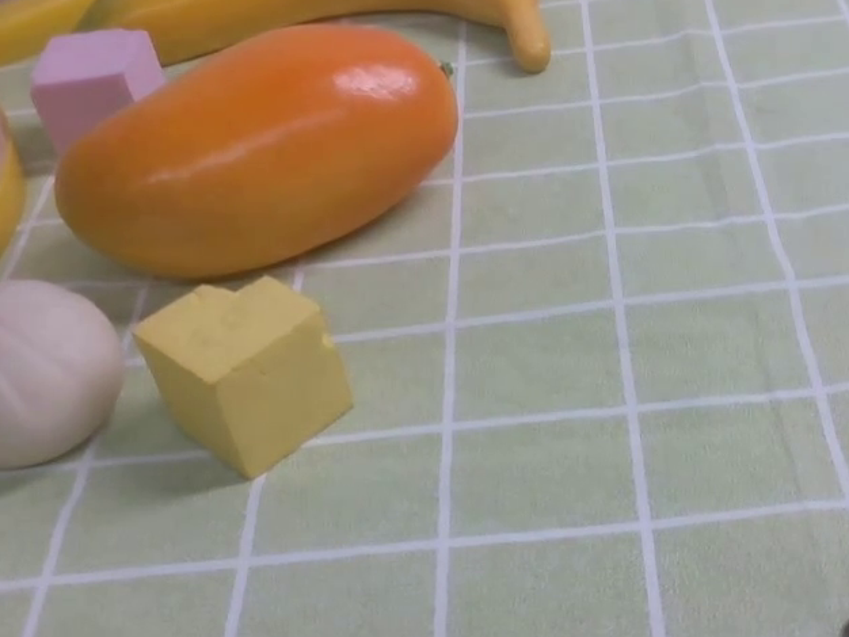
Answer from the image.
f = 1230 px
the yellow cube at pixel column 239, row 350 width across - 4.7 cm
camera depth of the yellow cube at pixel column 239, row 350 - 29.4 cm
